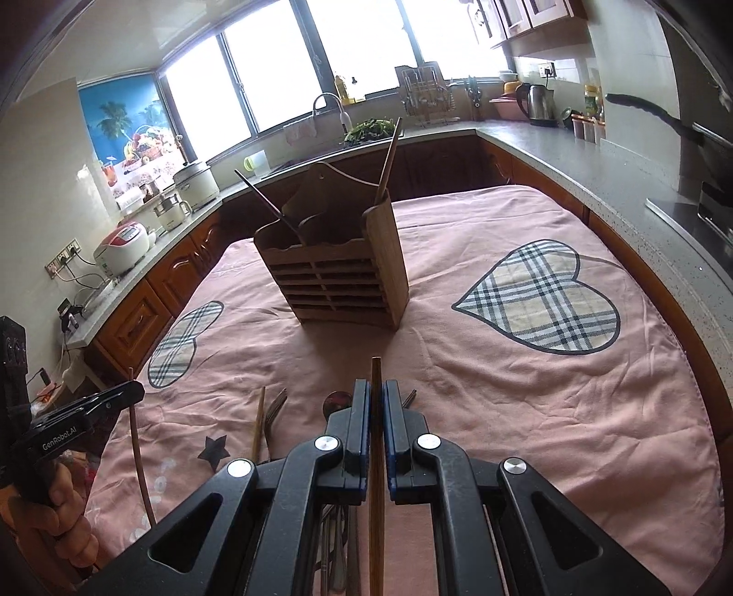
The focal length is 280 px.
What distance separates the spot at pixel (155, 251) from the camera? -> 101.8 cm.
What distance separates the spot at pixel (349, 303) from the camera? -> 31.6 cm.
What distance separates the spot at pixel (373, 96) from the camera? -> 145.9 cm.
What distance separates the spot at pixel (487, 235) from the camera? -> 40.9 cm.
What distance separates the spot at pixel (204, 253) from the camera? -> 127.0 cm.
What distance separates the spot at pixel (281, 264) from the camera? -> 30.6 cm.
